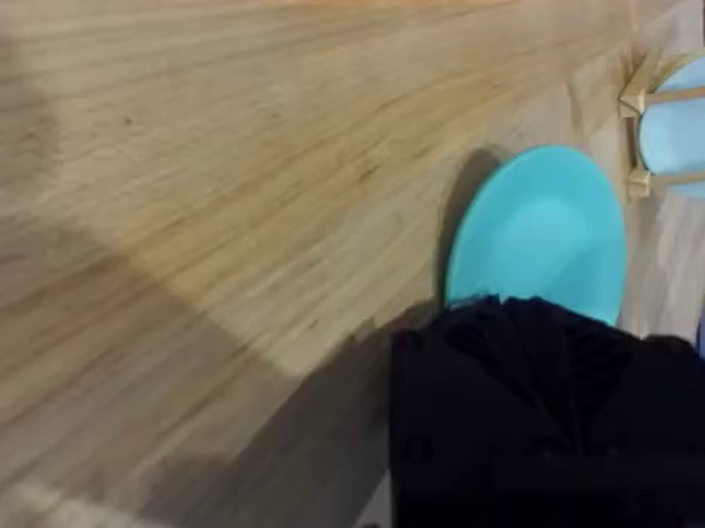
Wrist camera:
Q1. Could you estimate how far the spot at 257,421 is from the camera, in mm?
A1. 130 mm.

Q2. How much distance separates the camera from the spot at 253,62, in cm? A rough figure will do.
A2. 13 cm.

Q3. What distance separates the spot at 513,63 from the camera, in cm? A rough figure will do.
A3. 25 cm.

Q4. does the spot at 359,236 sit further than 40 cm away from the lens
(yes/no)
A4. No.

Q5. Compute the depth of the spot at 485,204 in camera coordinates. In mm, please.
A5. 197 mm.

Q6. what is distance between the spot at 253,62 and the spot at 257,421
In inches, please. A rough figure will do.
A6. 3 in.

